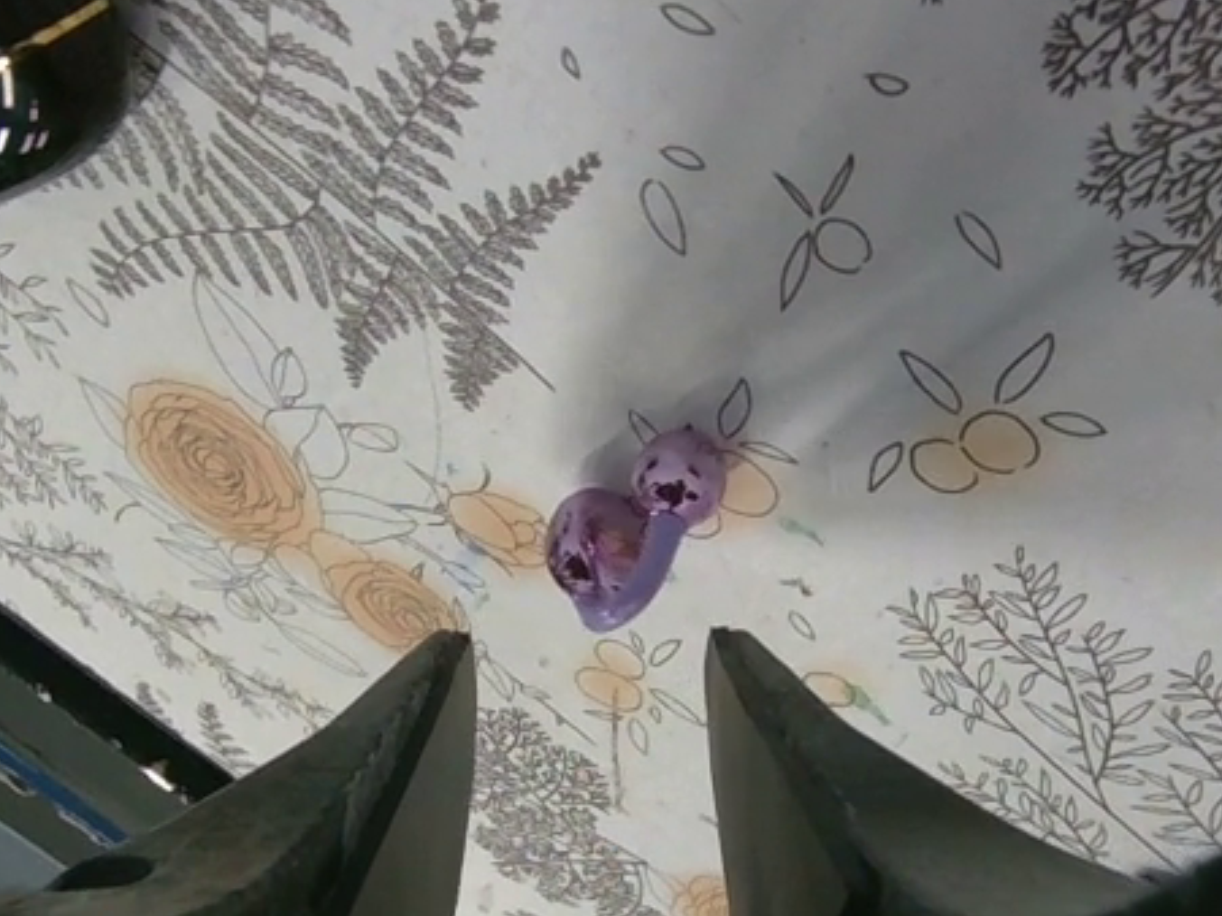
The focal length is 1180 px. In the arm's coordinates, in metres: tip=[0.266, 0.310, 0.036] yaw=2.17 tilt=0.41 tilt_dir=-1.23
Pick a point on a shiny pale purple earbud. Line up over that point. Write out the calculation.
Shiny pale purple earbud: at (613, 532)
Where the gripper would land: (641, 560)
Offset right in the image ≈ -0.005 m
Offset up in the image ≈ 0.001 m
Image right, in the arm's axes = (cos(yaw), sin(yaw)) = (cos(2.17), sin(2.17)) = (-0.564, 0.826)
Image up, in the arm's axes = (-sin(yaw), cos(yaw)) = (-0.826, -0.564)
Move = offset right * image right + offset up * image up = -0.005 * (-0.564, 0.826) + 0.001 * (-0.826, -0.564) = (0.002, -0.005) m
Target = tip + move = (0.266, 0.310) + (0.002, -0.005) = (0.268, 0.305) m
Length of the move = sqrt(0.002^2 + (-0.005)^2) = 0.005 m
Lined up to begin with (within 0.02 m)? 0.005 < 0.02, so yes
